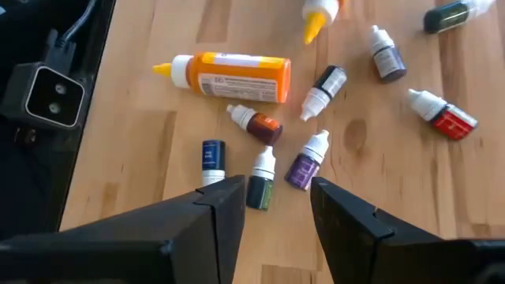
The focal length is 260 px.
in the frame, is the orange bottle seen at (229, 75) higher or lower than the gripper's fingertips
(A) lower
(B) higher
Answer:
(B) higher
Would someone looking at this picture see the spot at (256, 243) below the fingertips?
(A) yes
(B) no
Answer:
(A) yes
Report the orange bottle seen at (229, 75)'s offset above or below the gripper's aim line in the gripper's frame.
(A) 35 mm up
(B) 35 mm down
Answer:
(A) 35 mm up
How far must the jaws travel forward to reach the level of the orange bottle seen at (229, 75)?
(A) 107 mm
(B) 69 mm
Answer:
(A) 107 mm
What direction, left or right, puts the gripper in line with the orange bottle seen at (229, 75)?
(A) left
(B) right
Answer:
(A) left
